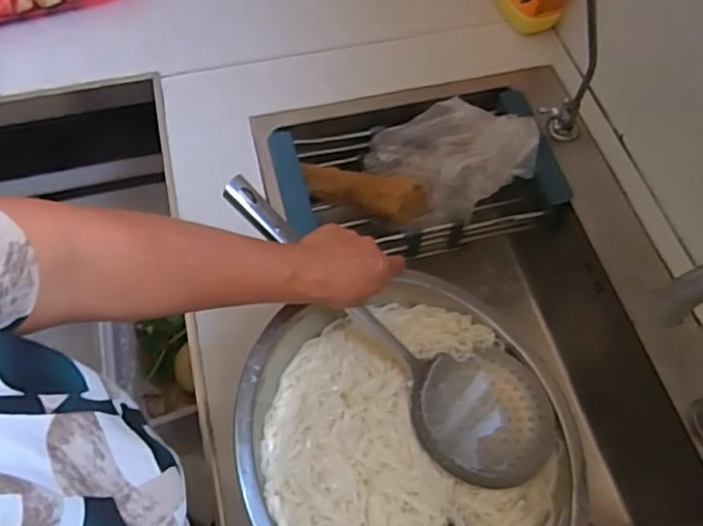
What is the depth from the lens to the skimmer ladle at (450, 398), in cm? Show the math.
Edge pixels: (224, 195), (555, 417)
Actual size parallel to the image plane ≈ 39.3 cm
Size in the image = √((555 − 224)² + (417 − 195)²) = 399 px
Focal length ≈ 600 px
Distance = focal length × actual size ÷ size in the image = 600 × 39.3 ÷ 399 = 59.1 cm
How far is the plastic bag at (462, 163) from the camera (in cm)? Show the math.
Edge pixels: (399, 227), (534, 160)
Actual size parallel to the image plane ≈ 19.9 cm
Size in the image = √((534 − 399)² + (227 − 160)²) = 151 px
Distance = focal length × actual size ÷ size in the image = 600 × 19.9 ÷ 151 = 79.1 cm
